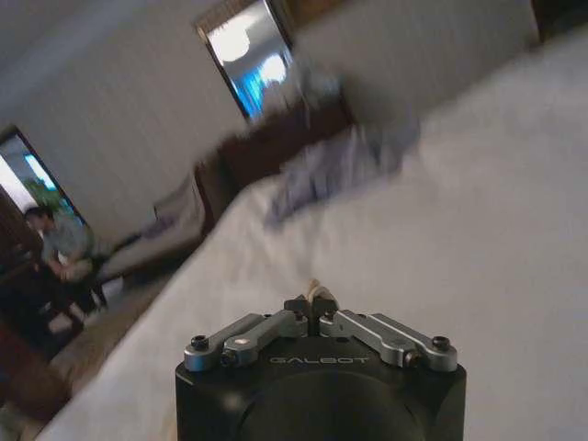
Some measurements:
> Which is more close to camera, the spot at x=454, y=123 or the spot at x=278, y=153?
spot at x=454, y=123
> The spot at x=368, y=158 is less than 2 feet from camera, true? Reply YES or NO.
NO
> Give the depth of the spot at x=50, y=355 relative to the camera. Answer in feet.
9.5
> What depth does the camera see the spot at x=141, y=104 at (feet)?
11.3
